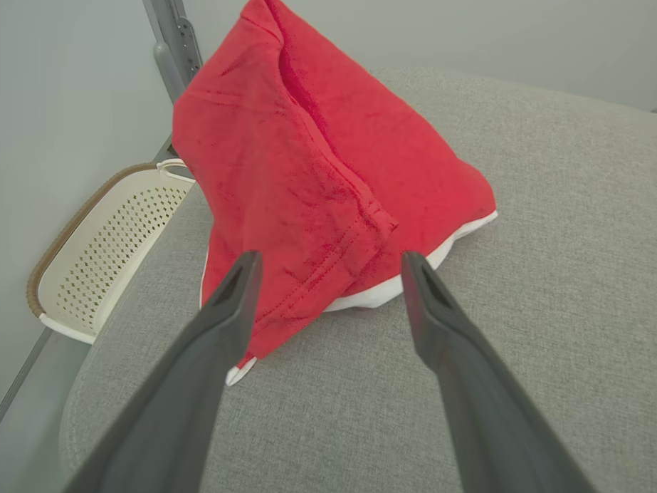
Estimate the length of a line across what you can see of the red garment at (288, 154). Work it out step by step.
Actual size ≈ 14.7 cm
Endpoints: (219, 48), (374, 285)
Size in the image = sqrt((374 - 219)^2 + (285 - 48)^2) = 283 px
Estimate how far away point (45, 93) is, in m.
0.466
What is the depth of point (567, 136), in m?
0.332
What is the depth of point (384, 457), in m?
0.192
